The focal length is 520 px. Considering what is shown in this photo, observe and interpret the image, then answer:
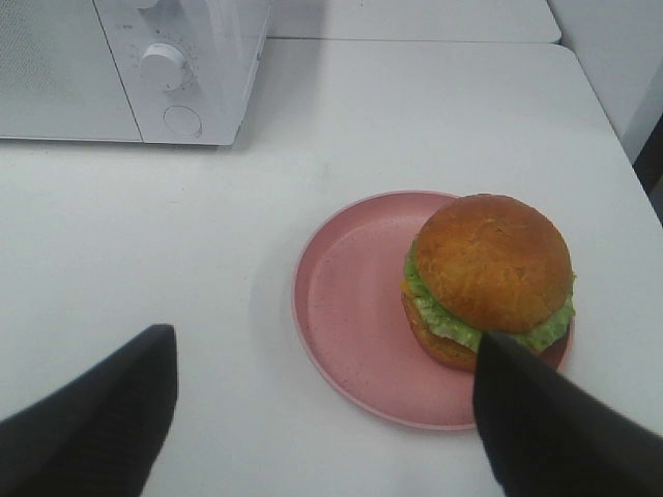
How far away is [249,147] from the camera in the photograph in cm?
53.5

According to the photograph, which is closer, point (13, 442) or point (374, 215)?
point (13, 442)

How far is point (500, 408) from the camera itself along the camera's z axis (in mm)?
108

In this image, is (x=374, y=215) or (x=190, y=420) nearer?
(x=190, y=420)

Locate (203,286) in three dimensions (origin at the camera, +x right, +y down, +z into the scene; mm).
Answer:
(-105, 46, 422)

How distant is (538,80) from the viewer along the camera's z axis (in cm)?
60.8

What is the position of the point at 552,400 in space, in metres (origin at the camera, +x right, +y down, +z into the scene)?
(0.038, 0.029, 0.090)

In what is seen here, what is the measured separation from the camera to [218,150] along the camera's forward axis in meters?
0.534

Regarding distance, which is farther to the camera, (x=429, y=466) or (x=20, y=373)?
(x=20, y=373)

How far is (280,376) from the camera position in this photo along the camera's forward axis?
0.368m

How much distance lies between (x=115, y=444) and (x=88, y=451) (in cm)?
1.1

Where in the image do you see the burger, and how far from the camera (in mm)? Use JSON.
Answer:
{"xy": [488, 274], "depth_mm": 314}

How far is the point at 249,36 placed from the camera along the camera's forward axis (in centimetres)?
55.1

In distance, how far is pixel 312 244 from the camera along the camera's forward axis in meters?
0.429

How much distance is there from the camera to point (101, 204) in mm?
486

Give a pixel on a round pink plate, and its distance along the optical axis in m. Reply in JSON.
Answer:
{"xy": [348, 300], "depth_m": 0.409}

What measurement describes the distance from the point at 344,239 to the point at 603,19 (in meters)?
0.404

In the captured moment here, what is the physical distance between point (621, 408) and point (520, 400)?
0.308m

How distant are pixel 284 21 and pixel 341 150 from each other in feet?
0.903
